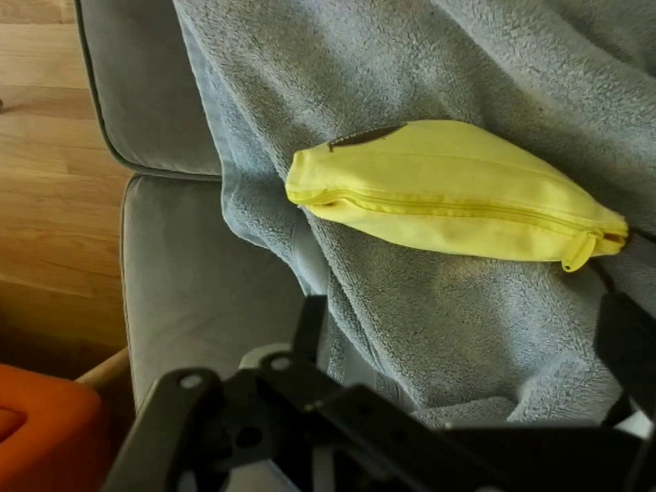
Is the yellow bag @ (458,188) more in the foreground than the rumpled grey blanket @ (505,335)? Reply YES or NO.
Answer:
YES
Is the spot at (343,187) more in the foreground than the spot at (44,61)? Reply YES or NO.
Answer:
YES
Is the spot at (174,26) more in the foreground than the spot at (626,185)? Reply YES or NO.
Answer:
NO
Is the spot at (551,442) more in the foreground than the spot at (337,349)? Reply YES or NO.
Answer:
YES
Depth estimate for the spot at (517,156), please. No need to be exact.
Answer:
29 cm
